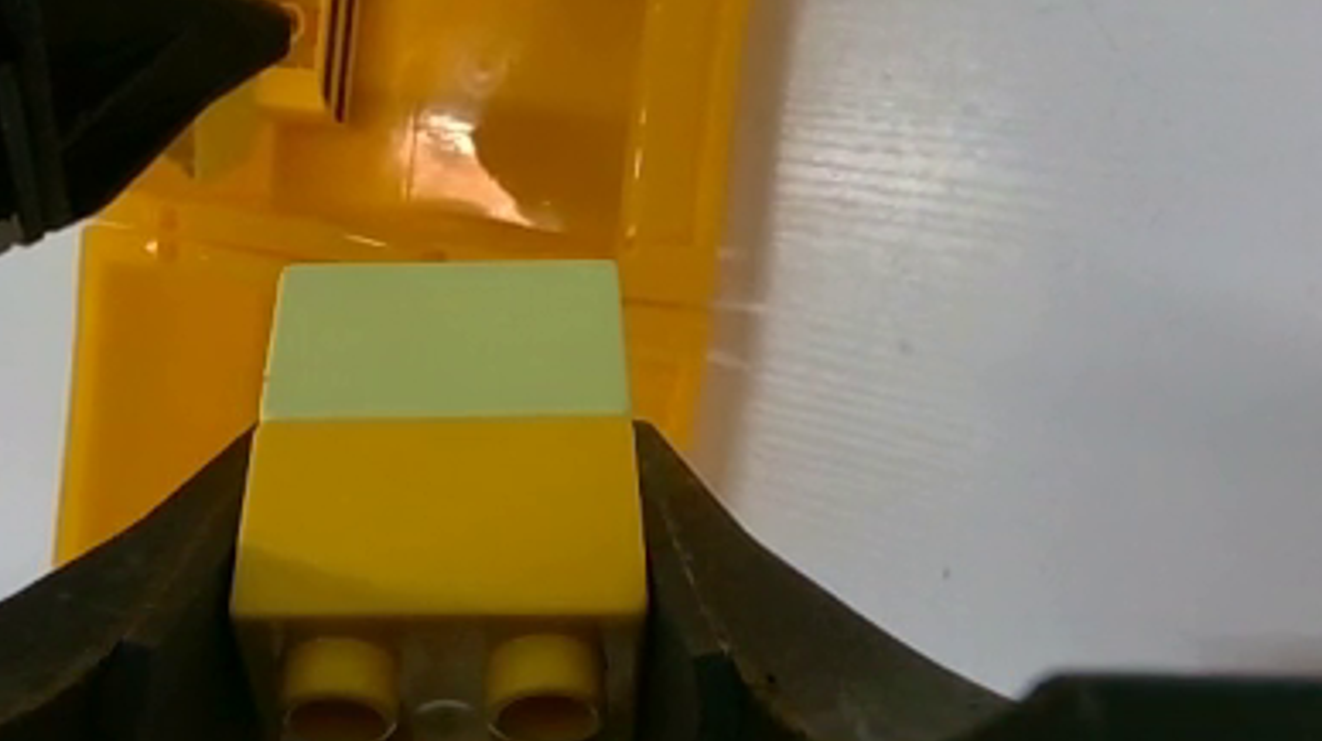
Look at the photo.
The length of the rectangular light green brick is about 0.03 metres.
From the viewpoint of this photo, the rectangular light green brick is 0.13 metres away.
